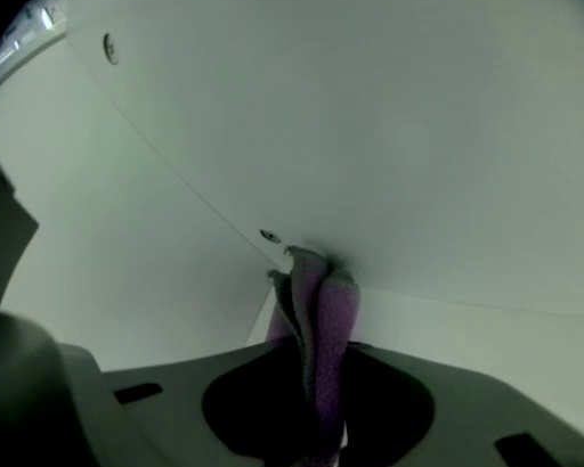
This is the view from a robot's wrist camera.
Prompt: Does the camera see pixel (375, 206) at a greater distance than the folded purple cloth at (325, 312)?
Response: No

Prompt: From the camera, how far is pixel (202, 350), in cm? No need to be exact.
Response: 11 cm

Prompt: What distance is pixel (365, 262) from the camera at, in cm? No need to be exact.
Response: 9 cm

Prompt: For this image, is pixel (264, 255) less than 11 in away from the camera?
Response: Yes

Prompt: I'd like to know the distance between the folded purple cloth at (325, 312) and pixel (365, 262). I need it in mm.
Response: 38 mm

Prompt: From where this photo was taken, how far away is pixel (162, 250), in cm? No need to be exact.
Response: 10 cm

